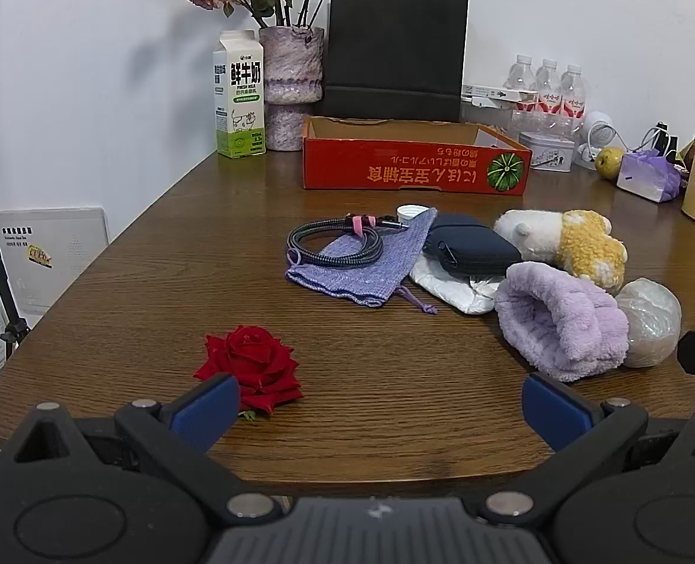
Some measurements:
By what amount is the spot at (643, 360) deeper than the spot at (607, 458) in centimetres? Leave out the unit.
18.4
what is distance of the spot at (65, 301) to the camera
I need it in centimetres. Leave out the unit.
32.9
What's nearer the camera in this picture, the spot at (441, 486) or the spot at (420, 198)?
spot at (441, 486)
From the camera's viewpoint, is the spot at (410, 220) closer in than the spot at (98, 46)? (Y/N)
Y
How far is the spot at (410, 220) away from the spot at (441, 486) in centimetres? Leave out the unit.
28.7
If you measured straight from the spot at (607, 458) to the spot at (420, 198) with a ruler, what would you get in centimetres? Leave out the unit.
52.6
